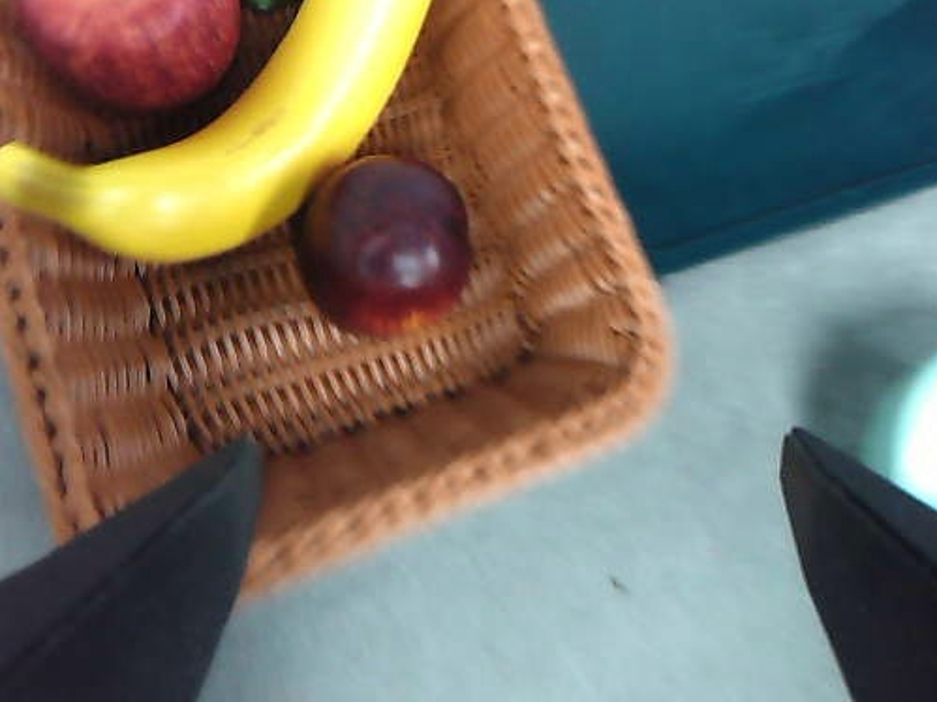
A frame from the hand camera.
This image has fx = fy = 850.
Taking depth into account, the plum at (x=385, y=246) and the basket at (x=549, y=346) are 8 cm apart.
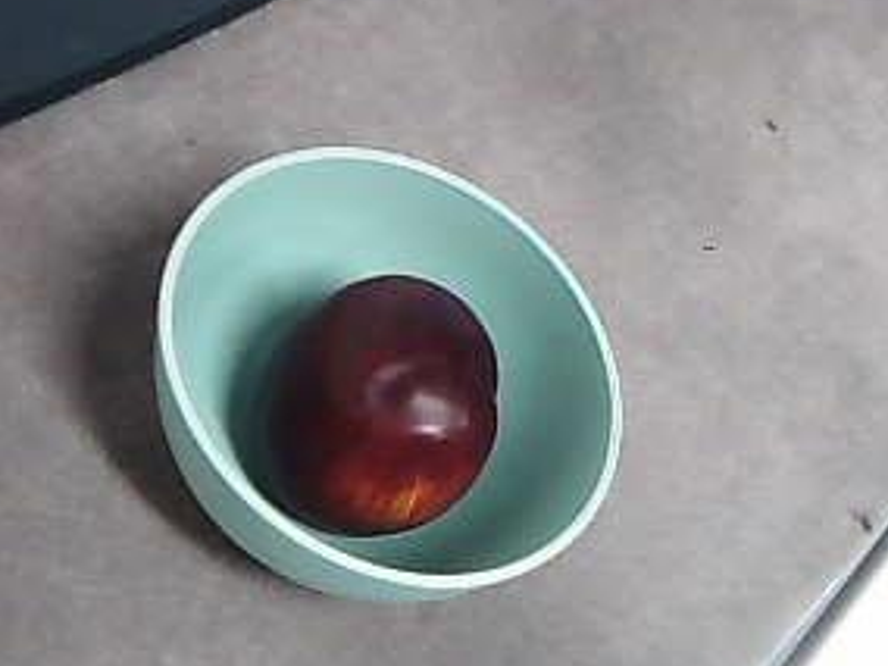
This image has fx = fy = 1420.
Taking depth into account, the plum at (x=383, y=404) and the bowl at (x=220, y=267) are 6 cm apart.
